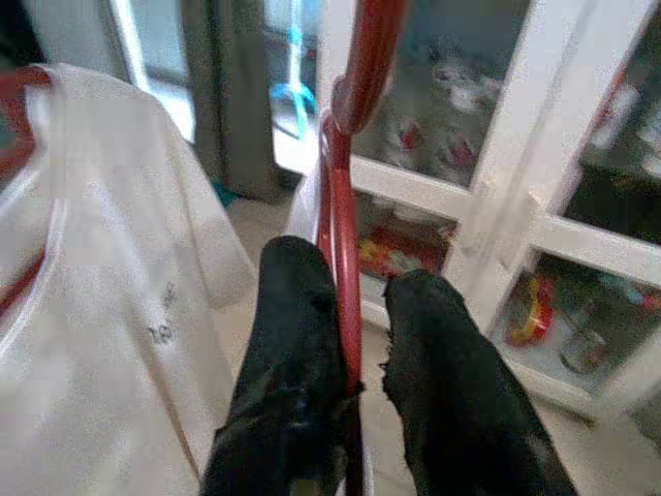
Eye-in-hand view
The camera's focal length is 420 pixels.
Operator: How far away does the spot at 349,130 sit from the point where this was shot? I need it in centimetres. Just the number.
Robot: 11.9
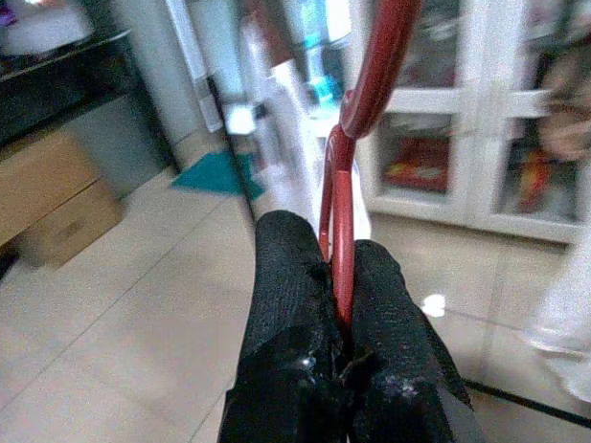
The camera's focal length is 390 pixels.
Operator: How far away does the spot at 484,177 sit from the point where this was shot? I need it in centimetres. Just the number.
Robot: 105.0
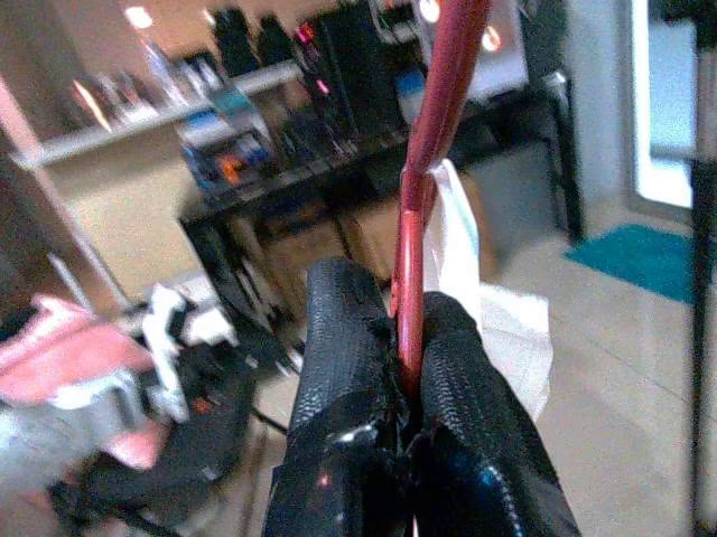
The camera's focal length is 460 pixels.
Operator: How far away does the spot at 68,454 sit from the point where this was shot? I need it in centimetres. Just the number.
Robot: 45.1
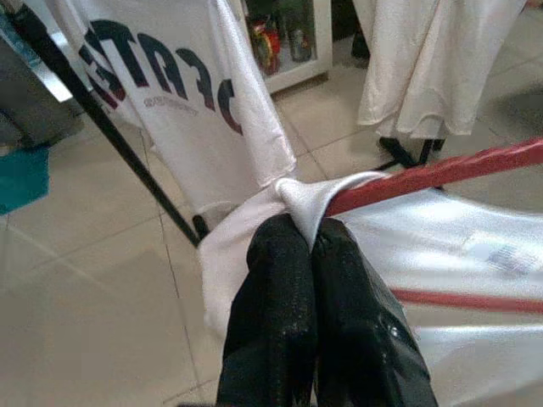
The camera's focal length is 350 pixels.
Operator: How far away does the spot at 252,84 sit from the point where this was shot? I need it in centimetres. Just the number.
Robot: 43.4
